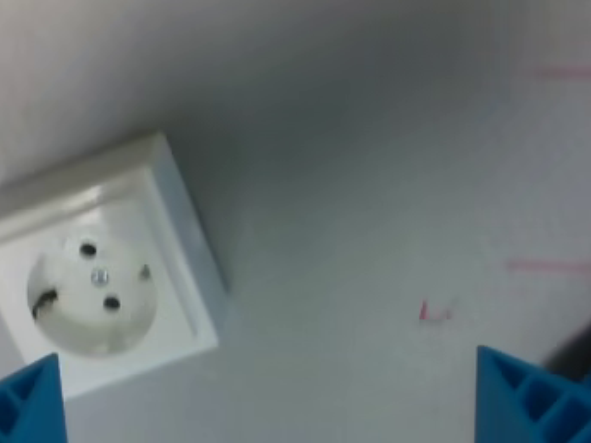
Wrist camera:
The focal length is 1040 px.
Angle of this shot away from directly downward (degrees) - 17°
